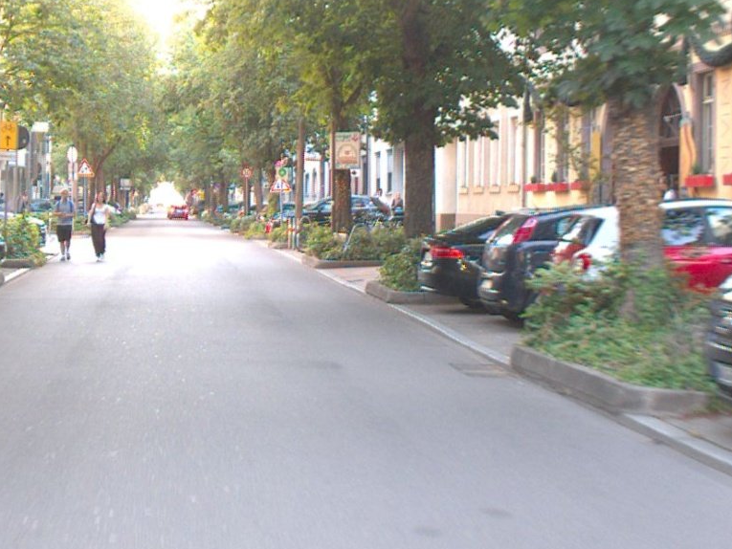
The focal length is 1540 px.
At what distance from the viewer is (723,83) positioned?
2799 centimetres

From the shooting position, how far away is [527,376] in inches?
589

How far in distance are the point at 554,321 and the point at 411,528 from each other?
26.8ft

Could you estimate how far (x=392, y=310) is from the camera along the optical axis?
77.8 ft

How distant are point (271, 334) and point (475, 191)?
103 ft

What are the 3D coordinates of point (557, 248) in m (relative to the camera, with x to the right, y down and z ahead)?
(2.11, -0.29, 17.59)

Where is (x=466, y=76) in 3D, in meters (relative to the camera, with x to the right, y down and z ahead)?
(1.46, -2.78, 22.90)

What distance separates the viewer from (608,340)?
47.6 ft

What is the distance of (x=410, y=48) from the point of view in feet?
82.7

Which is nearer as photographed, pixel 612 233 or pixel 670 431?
pixel 670 431

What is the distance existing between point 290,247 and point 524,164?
295 inches

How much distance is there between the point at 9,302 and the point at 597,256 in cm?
1233

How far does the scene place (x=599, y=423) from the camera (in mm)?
12208

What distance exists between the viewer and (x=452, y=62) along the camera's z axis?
80.9 feet

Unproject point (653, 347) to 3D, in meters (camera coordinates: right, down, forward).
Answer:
(2.57, 0.62, 14.36)

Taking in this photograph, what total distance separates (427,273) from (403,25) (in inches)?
174

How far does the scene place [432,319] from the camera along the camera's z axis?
21.6 meters

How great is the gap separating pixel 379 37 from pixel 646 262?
1116 centimetres

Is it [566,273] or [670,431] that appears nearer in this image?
[670,431]

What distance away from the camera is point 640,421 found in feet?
38.7
